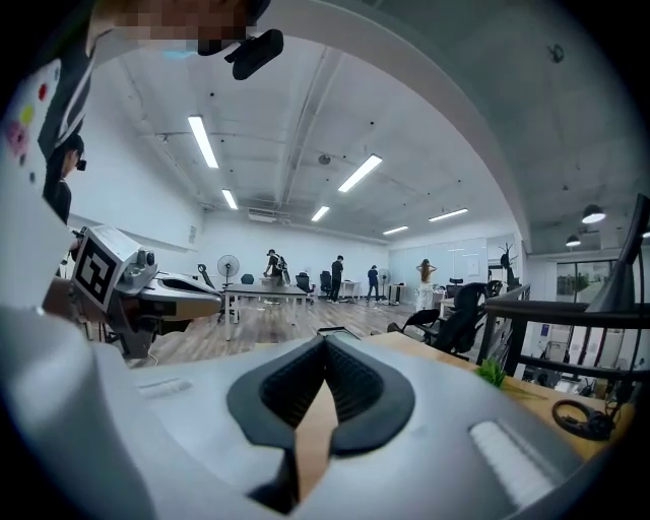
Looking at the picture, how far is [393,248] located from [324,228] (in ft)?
11.197

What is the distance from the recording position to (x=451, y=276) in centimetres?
431.5

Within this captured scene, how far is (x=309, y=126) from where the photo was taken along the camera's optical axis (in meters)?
2.108

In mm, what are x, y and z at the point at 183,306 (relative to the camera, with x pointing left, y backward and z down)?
(166, -140, 53)

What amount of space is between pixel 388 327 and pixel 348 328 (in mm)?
1793

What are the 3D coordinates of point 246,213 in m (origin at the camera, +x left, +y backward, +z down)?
(3.051, -5.496, -1.863)

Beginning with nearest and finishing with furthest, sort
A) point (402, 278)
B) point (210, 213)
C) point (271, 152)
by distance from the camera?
point (271, 152), point (210, 213), point (402, 278)

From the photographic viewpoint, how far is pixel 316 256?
6.194 m

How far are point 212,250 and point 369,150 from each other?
5.937 metres

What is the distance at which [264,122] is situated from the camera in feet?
6.628

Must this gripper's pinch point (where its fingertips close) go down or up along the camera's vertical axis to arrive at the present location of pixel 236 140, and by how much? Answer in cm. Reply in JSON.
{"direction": "up", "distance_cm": 244.2}

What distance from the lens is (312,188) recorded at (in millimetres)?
4433

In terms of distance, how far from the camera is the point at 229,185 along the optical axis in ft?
12.720

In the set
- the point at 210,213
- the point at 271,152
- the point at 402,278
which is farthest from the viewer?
the point at 402,278

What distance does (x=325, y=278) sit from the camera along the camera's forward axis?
236.81 inches

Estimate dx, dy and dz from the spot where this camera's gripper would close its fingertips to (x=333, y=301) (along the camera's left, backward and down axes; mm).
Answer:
(-345, -5463, 1415)

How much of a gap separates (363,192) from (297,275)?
3.614 m

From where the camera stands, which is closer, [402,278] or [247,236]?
[247,236]

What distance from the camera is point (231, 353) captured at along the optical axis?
63.51 inches

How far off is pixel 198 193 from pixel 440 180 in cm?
680.4

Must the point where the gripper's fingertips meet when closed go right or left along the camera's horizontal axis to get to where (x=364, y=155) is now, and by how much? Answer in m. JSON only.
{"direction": "right", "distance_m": 0.895}

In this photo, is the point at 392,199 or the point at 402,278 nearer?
the point at 392,199

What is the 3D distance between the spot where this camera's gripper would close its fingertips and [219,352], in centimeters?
228.1

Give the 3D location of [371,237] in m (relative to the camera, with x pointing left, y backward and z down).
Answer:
(-2.093, -6.680, -1.088)

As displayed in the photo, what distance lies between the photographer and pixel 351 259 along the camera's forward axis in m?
6.641

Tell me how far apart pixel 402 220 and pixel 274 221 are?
17.856ft

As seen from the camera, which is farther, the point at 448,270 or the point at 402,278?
the point at 402,278
